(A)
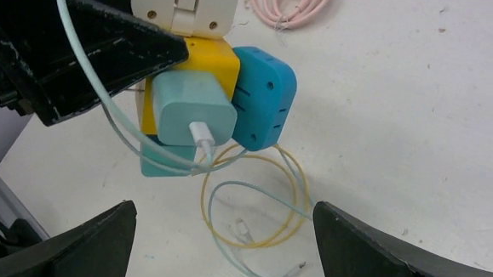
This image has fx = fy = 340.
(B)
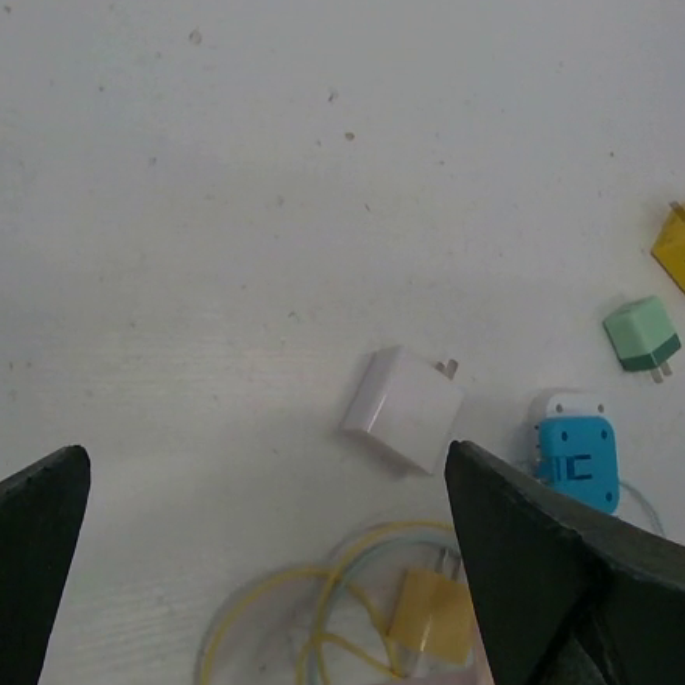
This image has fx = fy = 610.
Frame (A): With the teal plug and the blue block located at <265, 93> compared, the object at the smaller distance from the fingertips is the teal plug.
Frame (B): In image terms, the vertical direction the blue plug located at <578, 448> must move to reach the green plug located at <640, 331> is up.
